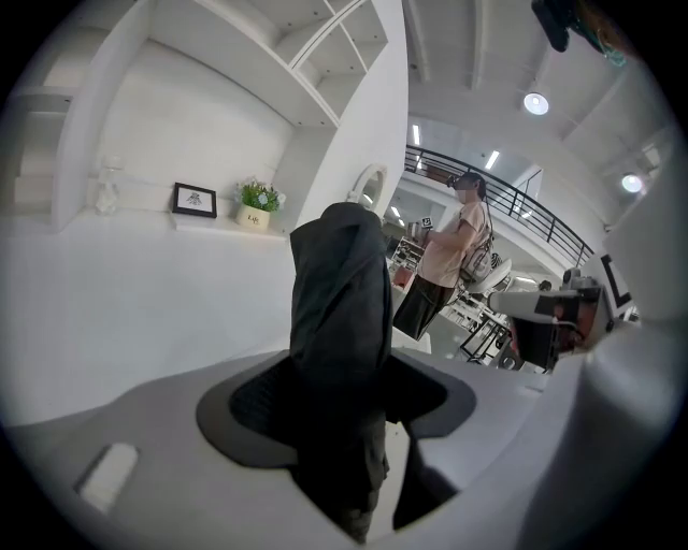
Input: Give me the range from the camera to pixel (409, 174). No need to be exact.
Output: 3631 millimetres
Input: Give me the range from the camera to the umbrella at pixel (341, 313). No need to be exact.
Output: 86 millimetres
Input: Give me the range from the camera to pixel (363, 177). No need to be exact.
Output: 1259 millimetres
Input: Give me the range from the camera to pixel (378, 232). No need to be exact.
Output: 113 millimetres
